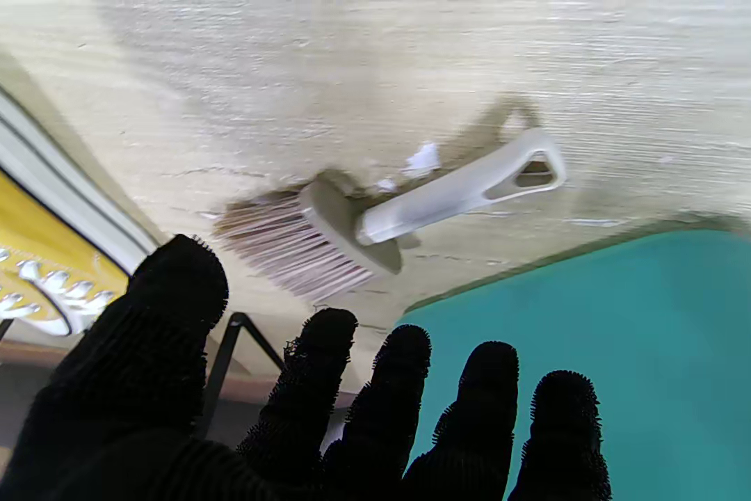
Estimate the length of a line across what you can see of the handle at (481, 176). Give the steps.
Real span ≈ 8.8 cm
Edges: (363, 213), (559, 153)
Span in the image = √((559 - 363)² + (213 - 153)²) = 205 px
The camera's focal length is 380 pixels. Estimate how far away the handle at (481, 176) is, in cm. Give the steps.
Depth = focal length × real span / span in the image = 380 × 8.8 / 205 = 16.3 cm
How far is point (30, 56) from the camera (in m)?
0.166
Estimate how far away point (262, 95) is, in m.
0.162
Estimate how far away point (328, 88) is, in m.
0.154
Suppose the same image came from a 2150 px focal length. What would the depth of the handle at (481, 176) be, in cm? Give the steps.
Depth = focal length × real span / span in the image = 2150 × 8.8 / 205 = 92.3 cm
